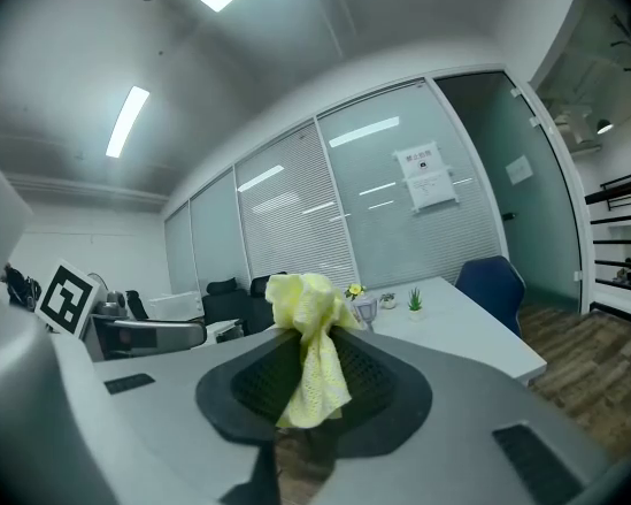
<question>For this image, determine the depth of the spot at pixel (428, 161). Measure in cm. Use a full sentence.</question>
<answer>The distance from the camera to the spot at pixel (428, 161) is 106.7 cm.</answer>
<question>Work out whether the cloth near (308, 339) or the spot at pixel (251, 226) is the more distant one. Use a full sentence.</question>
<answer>Seen from the camera, of the cloth near (308, 339) and the spot at pixel (251, 226) the further one is the spot at pixel (251, 226).</answer>
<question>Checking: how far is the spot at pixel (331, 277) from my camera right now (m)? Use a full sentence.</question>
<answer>The estimated depth of the spot at pixel (331, 277) from the camera is 1.428 m.</answer>
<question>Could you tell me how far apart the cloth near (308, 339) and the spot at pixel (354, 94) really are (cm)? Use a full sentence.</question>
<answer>The cloth near (308, 339) and the spot at pixel (354, 94) sit about 190.2 cm from each other.</answer>
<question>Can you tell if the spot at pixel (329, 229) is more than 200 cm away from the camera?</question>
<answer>No.</answer>
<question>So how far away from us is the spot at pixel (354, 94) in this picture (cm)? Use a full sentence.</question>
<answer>The spot at pixel (354, 94) lies at roughly 122.2 cm from the camera.</answer>
